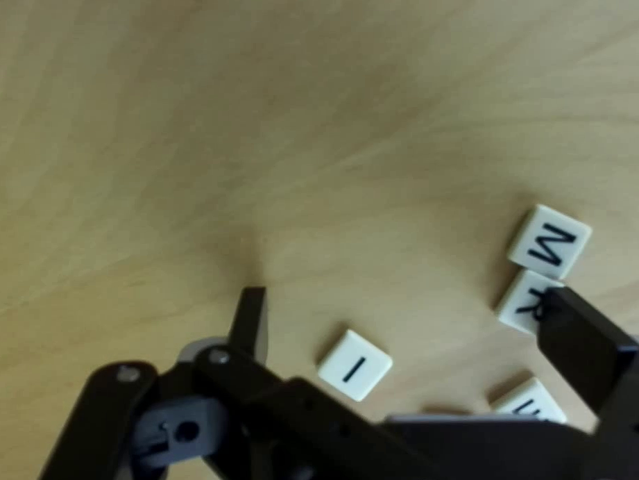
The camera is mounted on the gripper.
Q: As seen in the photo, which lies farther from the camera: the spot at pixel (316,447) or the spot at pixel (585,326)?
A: spot at pixel (585,326)
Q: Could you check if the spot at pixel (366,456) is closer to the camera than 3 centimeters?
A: No
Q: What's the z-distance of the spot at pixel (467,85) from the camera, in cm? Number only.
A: 14.6
